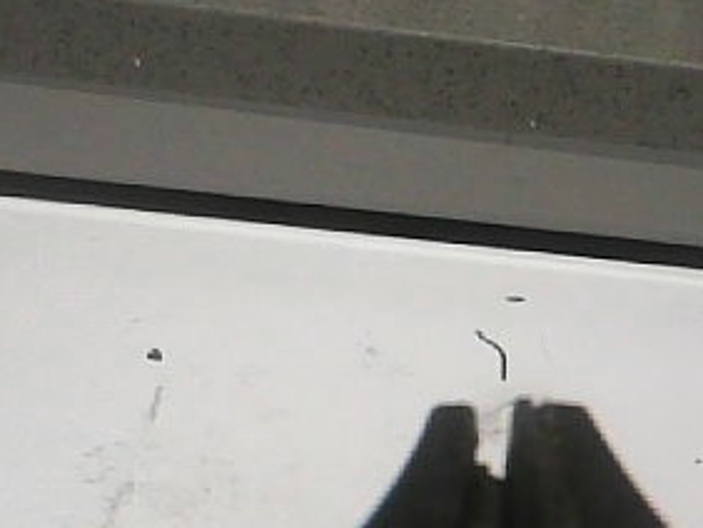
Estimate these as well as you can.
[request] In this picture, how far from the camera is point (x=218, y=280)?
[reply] 507 millimeters
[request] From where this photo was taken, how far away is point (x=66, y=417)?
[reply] 422 millimeters
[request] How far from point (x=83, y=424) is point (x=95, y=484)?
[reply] 31 millimeters
